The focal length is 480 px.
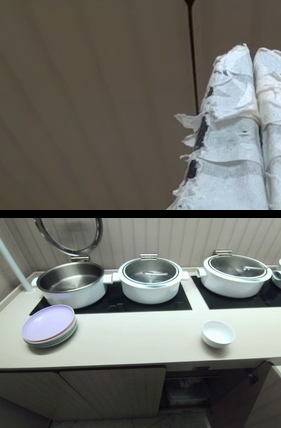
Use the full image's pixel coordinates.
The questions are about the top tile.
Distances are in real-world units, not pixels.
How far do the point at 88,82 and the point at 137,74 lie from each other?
55 millimetres

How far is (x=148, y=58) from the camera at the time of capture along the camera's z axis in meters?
0.476

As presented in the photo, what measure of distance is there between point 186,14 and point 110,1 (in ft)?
0.221

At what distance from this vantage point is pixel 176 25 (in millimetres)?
434

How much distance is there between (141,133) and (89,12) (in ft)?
0.720

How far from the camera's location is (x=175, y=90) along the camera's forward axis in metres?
0.524

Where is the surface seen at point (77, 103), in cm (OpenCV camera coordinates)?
(-6.9, -0.3, 55.3)

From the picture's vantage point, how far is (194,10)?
1.371 ft

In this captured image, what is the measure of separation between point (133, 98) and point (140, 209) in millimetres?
347

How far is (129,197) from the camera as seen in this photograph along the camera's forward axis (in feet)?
2.580

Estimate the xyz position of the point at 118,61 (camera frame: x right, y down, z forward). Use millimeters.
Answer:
(-20, -45, 484)

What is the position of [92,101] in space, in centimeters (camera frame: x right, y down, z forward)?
(-5.2, -0.4, 54.9)

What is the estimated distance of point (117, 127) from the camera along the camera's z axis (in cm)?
59.8

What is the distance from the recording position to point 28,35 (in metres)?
0.460

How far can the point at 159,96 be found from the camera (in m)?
0.534

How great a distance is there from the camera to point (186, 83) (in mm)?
509
